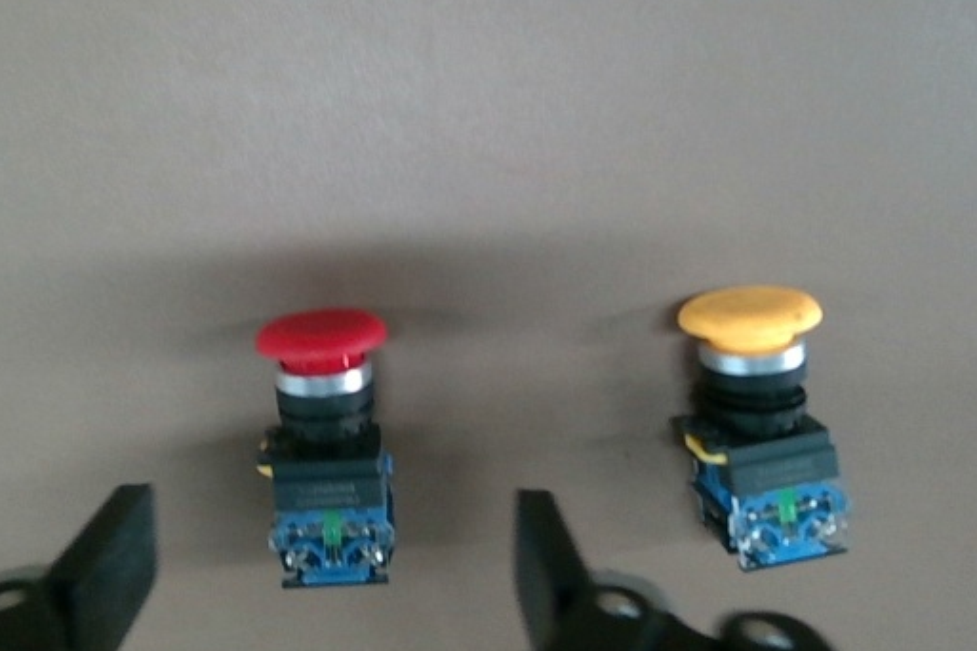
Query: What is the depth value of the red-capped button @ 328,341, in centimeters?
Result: ~21.2 centimeters.
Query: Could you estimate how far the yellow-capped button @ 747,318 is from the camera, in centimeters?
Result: ~21.3 centimeters.
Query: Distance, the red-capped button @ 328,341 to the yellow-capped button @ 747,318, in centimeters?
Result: ~12.2 centimeters.
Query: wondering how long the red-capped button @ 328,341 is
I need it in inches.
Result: ~1.5 inches.
